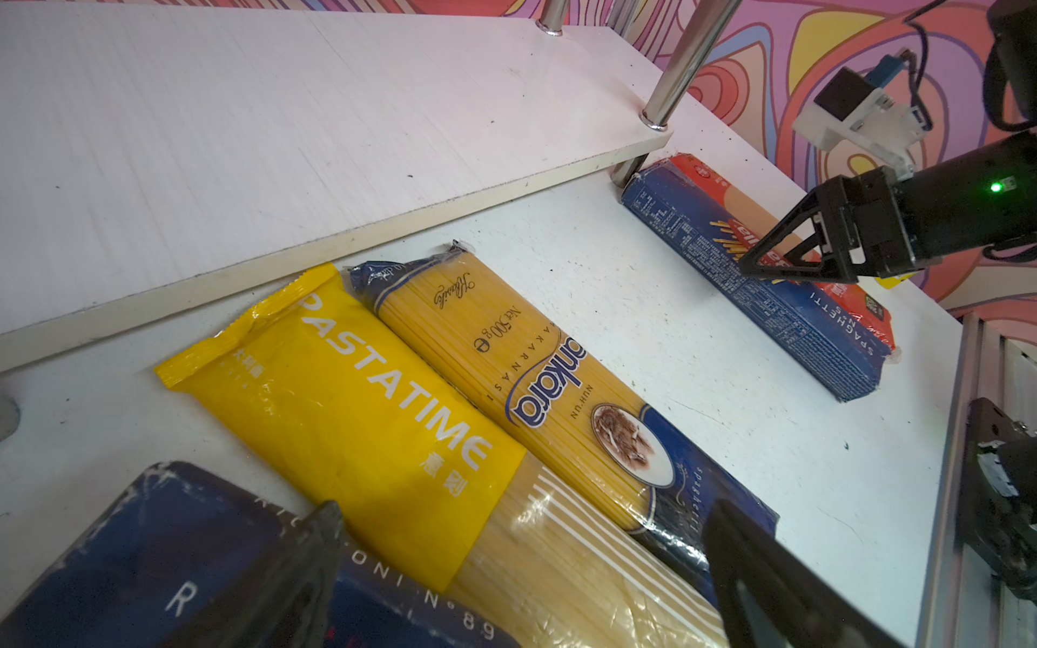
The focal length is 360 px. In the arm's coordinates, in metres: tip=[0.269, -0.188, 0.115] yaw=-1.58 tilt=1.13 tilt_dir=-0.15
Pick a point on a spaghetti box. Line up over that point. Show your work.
Spaghetti box: pixel (829, 343)
Going straight down, the gripper lands at: (464, 558)
Offset right in the picture ≈ 0.304 m
Offset up in the picture ≈ 0.154 m
Picture right, in the arm's axes = (cos(yaw), sin(yaw)) = (cos(-1.58), sin(-1.58)) = (-0.009, -1.000)
Picture up, in the arm's axes = (-sin(yaw), cos(yaw)) = (1.000, -0.009)
Move = offset right · picture right + offset up · picture up = 0.304 · (-0.009, -1.000) + 0.154 · (1.000, -0.009) = (0.151, -0.305) m
New position = tip + move = (0.269, -0.188) + (0.151, -0.305) = (0.420, -0.493) m
Distance to move = √(0.151² + (-0.305)²) = 0.340 m
Lined up before the move (within 0.02 m)? 0.340 ≥ 0.02, so no
